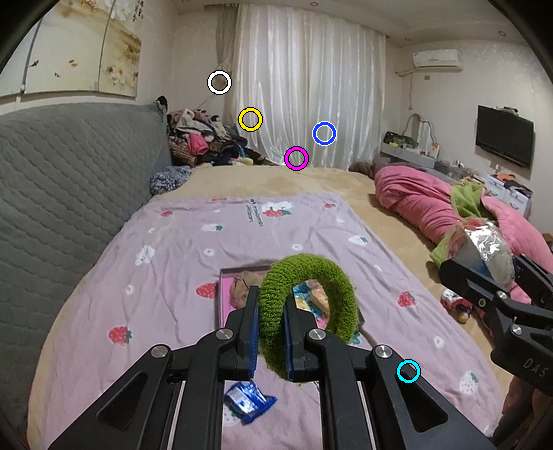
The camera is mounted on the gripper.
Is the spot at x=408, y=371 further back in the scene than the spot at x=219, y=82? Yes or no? no
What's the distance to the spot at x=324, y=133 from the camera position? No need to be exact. 2.6 m
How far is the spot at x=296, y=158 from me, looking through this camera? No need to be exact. 2.6 m
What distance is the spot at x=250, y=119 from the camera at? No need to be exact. 2.3 m
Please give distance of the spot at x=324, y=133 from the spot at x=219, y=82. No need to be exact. 1.5 m
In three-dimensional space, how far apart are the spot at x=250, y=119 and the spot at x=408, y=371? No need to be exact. 2.7 m
